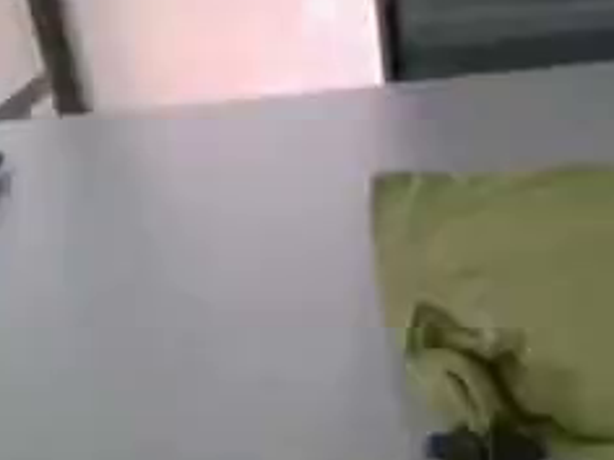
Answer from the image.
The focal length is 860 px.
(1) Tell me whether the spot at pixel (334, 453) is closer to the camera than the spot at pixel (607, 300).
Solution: Yes
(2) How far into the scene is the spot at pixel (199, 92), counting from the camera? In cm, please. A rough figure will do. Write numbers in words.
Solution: One hundred eighty-eight centimetres
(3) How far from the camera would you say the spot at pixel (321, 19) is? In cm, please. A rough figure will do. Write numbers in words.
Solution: One hundred seventy-eight centimetres
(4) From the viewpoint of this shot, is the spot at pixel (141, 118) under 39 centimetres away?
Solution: No
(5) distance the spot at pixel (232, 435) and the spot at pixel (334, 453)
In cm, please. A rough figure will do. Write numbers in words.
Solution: Four centimetres
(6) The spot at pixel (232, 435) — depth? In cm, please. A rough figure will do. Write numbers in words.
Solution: Thirty-one centimetres
